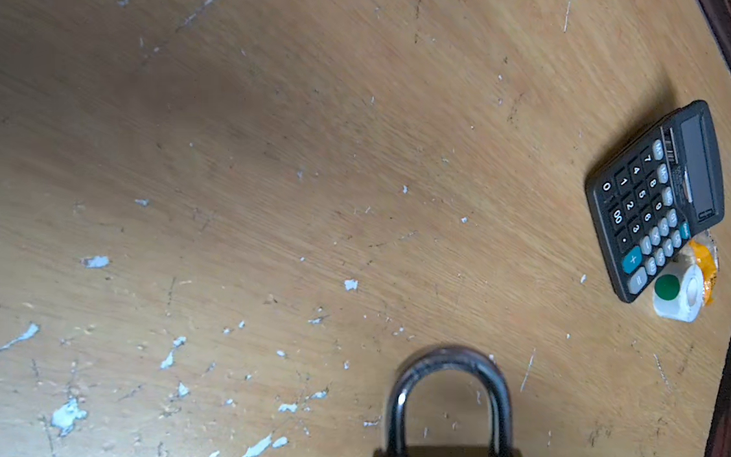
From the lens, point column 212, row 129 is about 198 mm away.
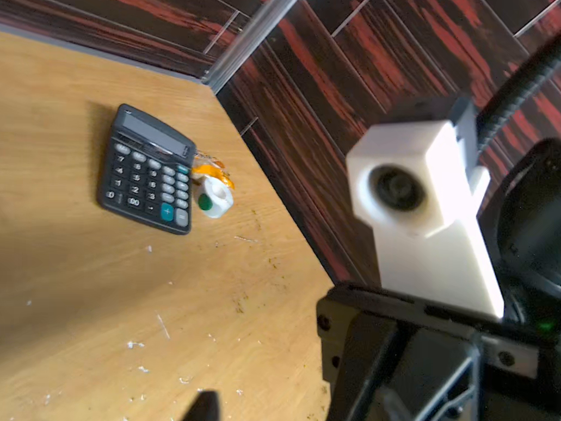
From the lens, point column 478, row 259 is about 136 mm away.
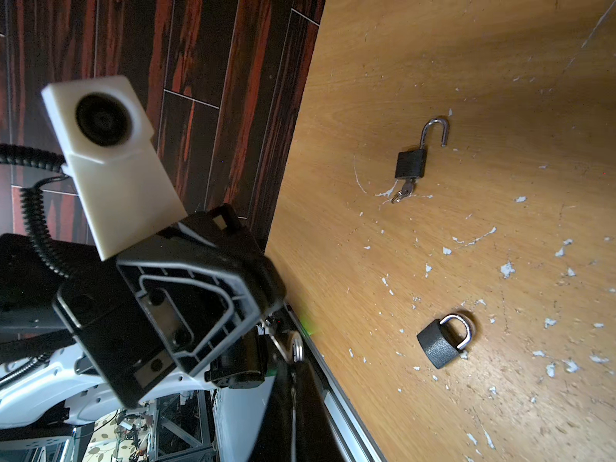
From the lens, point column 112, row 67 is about 447 mm away.
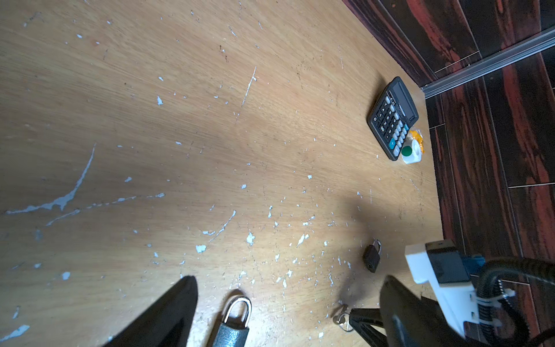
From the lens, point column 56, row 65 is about 140 mm away.
